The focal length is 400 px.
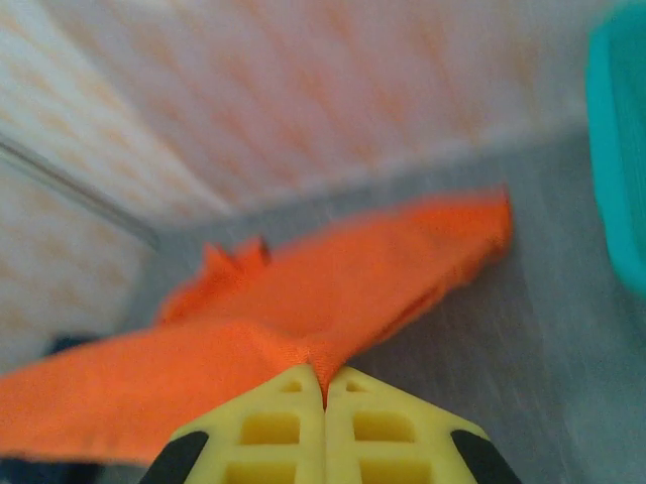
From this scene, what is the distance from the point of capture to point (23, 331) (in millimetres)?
688

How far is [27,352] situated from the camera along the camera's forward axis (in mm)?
690

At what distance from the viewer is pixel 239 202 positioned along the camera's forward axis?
0.717 metres

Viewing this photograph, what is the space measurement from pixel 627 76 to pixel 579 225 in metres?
0.128

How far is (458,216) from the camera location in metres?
0.417

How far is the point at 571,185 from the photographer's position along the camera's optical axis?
385mm

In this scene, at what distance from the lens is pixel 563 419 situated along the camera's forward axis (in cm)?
29.8

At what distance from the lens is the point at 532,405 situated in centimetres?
31.3

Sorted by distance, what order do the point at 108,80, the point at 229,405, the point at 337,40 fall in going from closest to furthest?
the point at 229,405, the point at 337,40, the point at 108,80

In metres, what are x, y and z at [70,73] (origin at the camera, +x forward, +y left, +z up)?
(0.521, 0.343, 0.221)

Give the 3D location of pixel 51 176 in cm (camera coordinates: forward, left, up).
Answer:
(74.0, 52.1, 11.7)

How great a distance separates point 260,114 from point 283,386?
48.8 cm

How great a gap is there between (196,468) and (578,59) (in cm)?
45.9

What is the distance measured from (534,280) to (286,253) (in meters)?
0.326

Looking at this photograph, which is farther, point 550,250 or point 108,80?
point 108,80

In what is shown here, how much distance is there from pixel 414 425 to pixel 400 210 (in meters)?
0.441

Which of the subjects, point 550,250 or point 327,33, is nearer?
point 550,250

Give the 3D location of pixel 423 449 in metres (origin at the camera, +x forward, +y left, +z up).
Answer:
(0.059, -0.015, -0.032)

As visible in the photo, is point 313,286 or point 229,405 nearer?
point 229,405

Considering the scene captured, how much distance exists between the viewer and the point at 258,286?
54.5 centimetres

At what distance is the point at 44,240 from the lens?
0.733m

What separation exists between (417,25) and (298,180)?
0.308 metres

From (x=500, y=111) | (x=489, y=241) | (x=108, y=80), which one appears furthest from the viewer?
(x=108, y=80)
